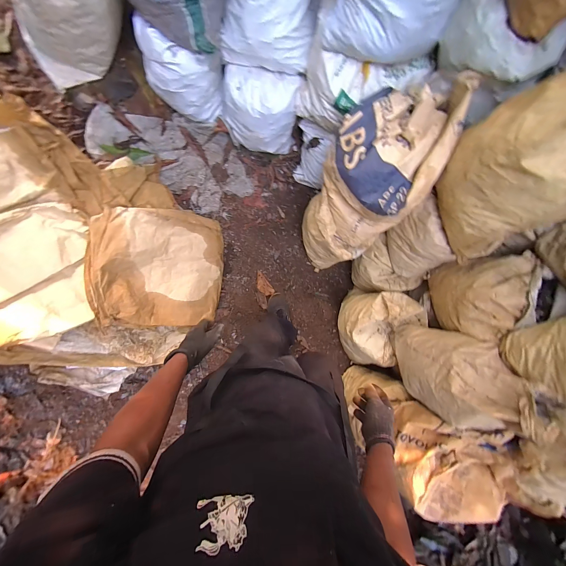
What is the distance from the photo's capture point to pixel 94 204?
3.010ft

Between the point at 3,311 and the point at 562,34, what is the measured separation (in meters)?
1.637

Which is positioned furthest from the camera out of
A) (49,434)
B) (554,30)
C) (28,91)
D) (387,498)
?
(49,434)

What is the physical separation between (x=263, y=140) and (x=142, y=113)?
51.4 centimetres

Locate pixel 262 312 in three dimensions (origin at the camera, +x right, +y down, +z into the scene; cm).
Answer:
(-10.1, 14.8, 127.1)

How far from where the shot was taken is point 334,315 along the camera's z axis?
4.301 ft

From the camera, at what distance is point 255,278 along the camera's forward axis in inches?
50.01

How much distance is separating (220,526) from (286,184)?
1264 millimetres

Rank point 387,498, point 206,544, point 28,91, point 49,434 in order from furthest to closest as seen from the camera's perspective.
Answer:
point 49,434 → point 28,91 → point 387,498 → point 206,544

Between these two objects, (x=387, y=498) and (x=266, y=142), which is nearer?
(x=387, y=498)

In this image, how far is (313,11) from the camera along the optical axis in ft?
2.519

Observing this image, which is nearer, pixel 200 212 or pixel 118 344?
pixel 118 344

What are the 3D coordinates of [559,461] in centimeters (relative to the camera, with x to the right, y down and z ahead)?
(74.1, 47.8, 67.7)

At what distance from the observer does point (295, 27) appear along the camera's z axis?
76.3 cm

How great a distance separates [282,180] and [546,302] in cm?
108.8

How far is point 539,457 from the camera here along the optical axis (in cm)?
70.3

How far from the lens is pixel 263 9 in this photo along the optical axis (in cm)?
69.9

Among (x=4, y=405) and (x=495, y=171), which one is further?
(x=4, y=405)

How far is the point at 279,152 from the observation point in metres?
1.173

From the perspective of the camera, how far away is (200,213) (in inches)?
46.26

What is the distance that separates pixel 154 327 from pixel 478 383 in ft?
3.725

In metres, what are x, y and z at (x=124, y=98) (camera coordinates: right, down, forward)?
(-0.630, -0.733, 1.000)

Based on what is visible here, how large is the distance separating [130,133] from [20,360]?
93.4cm
